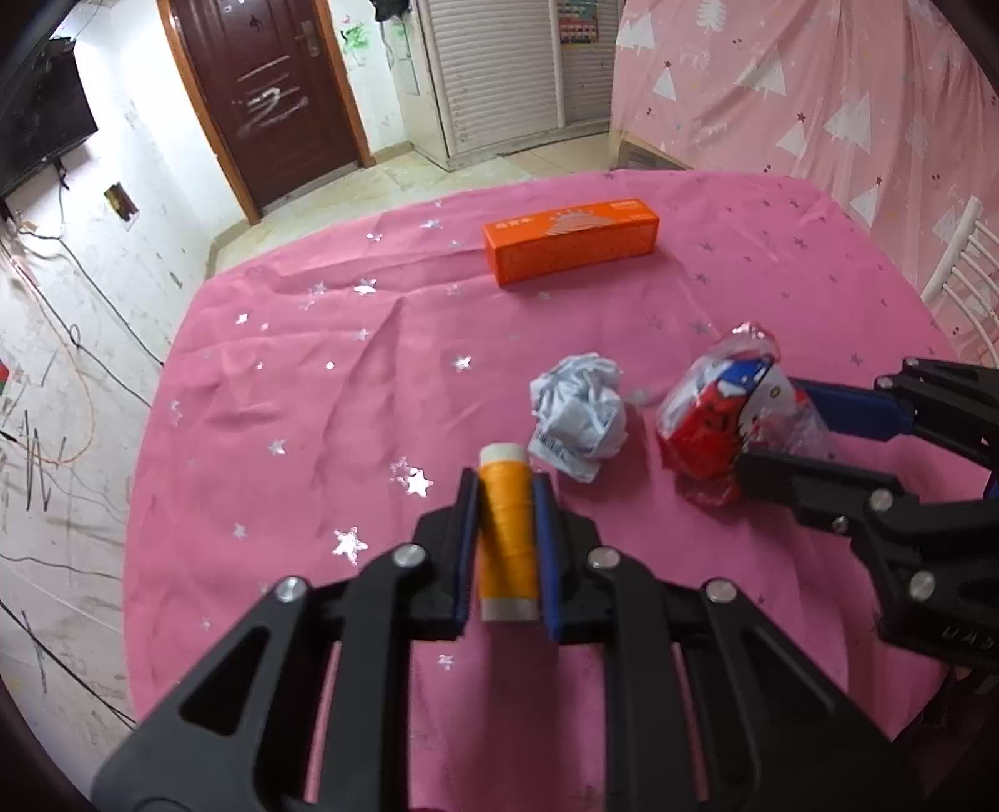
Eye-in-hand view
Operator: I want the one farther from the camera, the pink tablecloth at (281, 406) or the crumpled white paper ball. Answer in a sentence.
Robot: Of the pink tablecloth and the crumpled white paper ball, the more remote from the camera is the pink tablecloth.
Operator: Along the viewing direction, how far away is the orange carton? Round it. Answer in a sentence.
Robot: The orange carton appears at a camera distance of 18 centimetres.
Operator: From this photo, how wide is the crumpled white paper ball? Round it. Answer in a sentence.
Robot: In reality, the crumpled white paper ball is 3 centimetres wide.
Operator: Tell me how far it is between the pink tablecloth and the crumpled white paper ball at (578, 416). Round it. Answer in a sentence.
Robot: Measured point to point, the pink tablecloth and the crumpled white paper ball are 14 centimetres apart.
